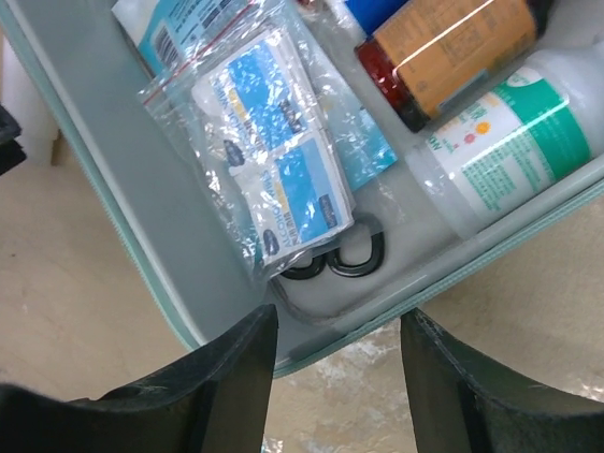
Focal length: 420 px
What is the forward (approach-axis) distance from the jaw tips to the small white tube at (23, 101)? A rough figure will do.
The small white tube at (23, 101) is 17 cm ahead.
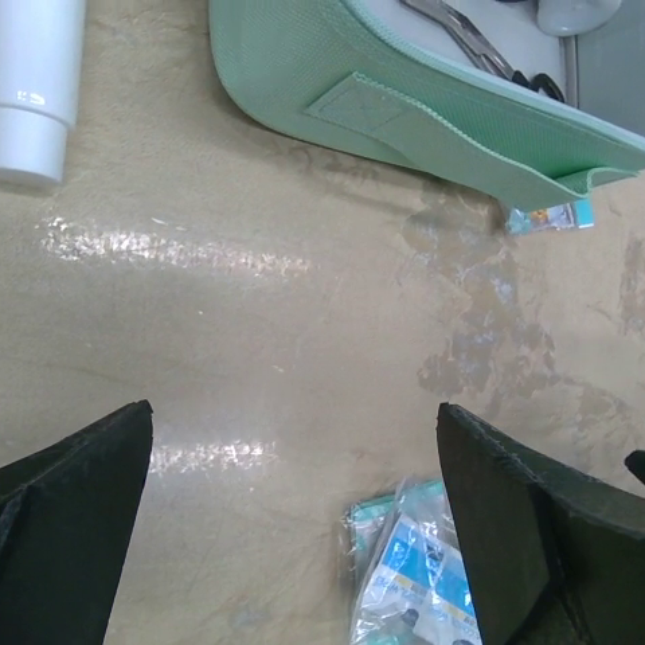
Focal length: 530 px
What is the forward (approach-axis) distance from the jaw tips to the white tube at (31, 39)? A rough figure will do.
The white tube at (31, 39) is 10 cm ahead.
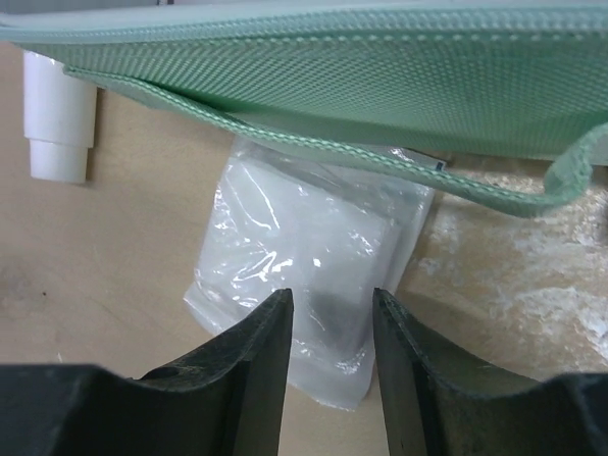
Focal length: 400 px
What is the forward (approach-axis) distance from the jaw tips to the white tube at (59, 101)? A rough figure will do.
The white tube at (59, 101) is 10 cm ahead.
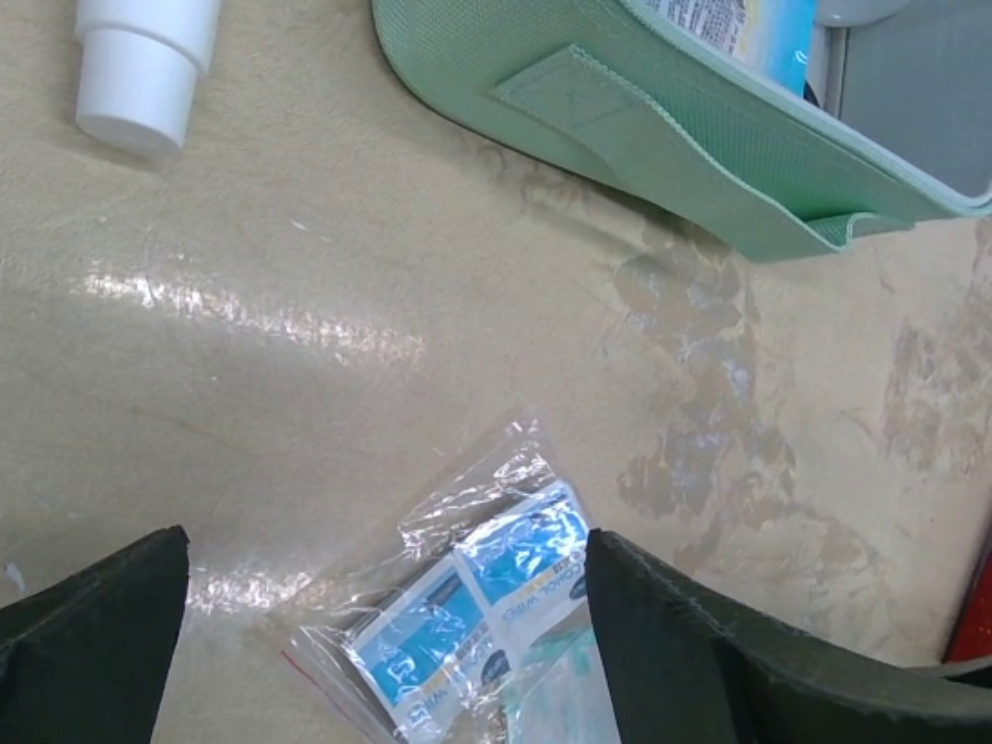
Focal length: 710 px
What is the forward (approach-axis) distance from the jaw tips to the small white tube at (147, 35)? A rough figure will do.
The small white tube at (147, 35) is 9 cm ahead.
